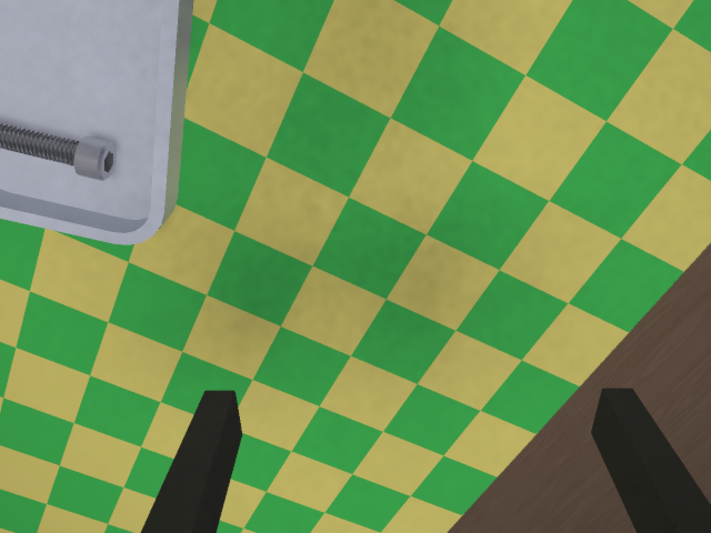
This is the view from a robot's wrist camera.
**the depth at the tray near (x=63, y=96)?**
21.6 centimeters

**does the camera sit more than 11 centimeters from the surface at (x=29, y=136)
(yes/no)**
Yes

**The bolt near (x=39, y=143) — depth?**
21.4 centimeters

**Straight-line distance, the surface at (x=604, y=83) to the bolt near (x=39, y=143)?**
21.2 centimeters

